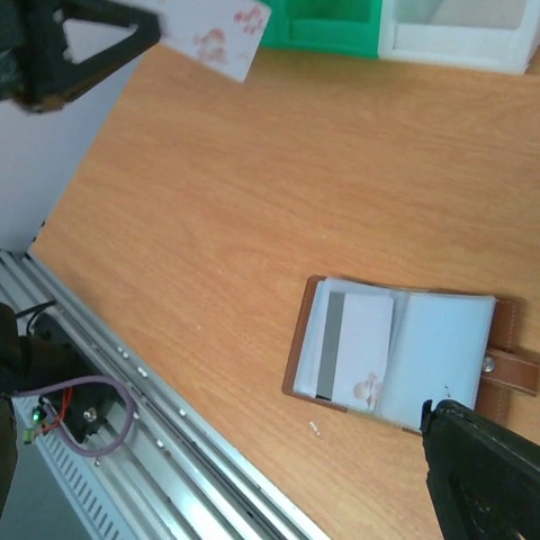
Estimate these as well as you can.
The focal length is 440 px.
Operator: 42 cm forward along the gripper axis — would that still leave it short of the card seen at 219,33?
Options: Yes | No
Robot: No
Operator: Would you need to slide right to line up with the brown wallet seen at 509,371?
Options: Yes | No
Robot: Yes
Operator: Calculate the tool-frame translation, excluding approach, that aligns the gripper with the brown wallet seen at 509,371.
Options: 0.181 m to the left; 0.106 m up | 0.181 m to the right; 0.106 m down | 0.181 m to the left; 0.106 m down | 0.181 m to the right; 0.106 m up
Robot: 0.181 m to the right; 0.106 m down
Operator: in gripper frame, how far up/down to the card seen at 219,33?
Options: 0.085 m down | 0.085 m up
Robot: 0.085 m up
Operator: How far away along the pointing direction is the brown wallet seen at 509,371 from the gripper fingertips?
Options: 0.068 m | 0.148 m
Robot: 0.148 m
